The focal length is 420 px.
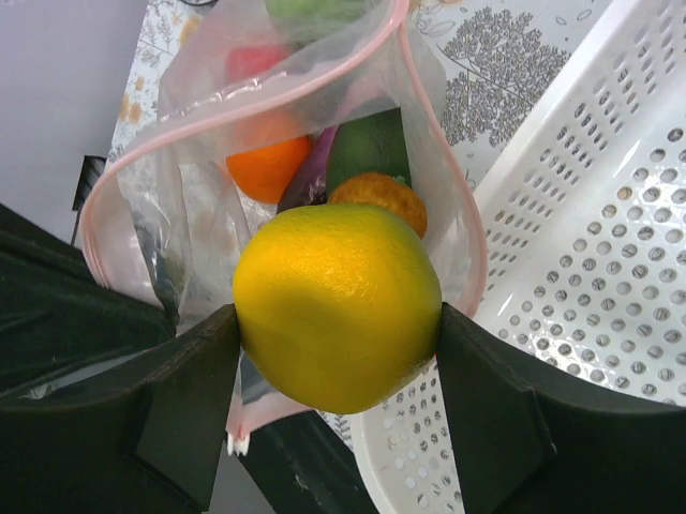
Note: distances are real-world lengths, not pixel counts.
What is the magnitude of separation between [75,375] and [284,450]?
302 mm

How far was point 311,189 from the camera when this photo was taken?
0.288 m

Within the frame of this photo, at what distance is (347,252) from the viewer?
12.0cm

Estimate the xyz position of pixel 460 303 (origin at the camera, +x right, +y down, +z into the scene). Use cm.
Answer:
(4.8, 1.7, 17.2)

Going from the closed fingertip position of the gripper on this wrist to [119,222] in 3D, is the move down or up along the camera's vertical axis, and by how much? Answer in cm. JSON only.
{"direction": "up", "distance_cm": 3.1}

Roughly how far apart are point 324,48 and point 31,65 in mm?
587

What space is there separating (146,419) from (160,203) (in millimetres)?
73

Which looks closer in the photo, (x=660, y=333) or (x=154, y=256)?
(x=154, y=256)

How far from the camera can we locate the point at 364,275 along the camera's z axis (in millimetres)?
119

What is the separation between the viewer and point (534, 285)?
0.259 meters

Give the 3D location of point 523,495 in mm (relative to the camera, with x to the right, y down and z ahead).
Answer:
(34, 44, 78)

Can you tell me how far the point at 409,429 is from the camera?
264mm

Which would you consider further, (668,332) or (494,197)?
(668,332)

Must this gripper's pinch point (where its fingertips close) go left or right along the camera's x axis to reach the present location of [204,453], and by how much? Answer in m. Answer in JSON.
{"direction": "left", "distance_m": 0.034}

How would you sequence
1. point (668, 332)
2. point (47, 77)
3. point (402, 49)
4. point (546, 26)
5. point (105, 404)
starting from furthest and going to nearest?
point (47, 77) > point (546, 26) > point (668, 332) > point (402, 49) > point (105, 404)

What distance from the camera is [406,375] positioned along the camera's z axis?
12.8 cm

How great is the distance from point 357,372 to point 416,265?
0.119 feet

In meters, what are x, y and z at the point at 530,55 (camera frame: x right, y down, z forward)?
(0.117, -0.130, 0.261)

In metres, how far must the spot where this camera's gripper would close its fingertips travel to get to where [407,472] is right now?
0.149

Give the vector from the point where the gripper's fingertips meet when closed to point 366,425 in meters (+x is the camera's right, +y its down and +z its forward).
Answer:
(0.014, 0.074, 0.090)

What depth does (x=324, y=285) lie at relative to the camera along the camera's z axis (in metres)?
0.119

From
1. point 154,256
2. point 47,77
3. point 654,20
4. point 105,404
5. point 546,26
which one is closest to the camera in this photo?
point 105,404

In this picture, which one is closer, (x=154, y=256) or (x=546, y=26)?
(x=154, y=256)

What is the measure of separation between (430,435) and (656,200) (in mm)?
190

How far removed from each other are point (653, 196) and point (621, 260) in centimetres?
3.8

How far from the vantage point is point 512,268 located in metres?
0.259

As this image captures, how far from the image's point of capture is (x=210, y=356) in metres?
0.112
